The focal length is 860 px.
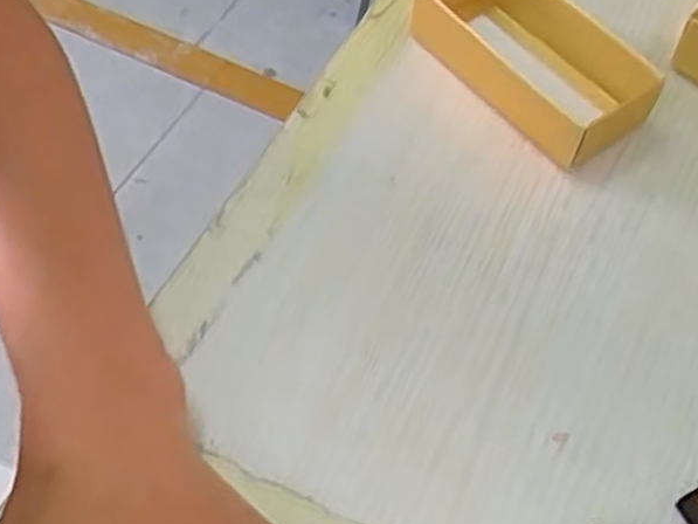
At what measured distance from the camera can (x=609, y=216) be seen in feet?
1.247

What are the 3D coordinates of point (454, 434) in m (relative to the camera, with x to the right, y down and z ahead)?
(0.039, 0.063, 0.317)

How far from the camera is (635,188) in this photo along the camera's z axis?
0.393 metres

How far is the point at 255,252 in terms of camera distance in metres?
0.353

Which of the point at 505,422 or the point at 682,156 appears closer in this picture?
the point at 505,422

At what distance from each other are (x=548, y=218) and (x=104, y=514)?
0.737 feet

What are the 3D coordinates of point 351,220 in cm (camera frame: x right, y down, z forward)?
(0.1, -1.8, 37.1)

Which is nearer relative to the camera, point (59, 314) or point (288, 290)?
point (59, 314)

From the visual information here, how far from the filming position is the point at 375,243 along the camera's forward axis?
0.365m

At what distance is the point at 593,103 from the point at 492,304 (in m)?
0.137

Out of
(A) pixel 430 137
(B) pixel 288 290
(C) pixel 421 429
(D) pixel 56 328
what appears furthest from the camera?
(A) pixel 430 137

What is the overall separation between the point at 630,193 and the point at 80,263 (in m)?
0.241

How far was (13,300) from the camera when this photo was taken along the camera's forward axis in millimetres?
290

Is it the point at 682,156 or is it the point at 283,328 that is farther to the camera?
the point at 682,156

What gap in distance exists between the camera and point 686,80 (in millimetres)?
434

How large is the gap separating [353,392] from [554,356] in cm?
8.3

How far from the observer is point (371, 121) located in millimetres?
410

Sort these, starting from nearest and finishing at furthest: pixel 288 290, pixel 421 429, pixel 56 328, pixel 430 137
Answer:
1. pixel 56 328
2. pixel 421 429
3. pixel 288 290
4. pixel 430 137

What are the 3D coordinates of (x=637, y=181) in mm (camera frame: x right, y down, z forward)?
(133, -37, 396)

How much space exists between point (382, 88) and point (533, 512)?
0.217 m

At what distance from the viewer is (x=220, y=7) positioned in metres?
1.596

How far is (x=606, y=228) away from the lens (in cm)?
37.8

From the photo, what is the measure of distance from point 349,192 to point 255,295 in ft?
0.225
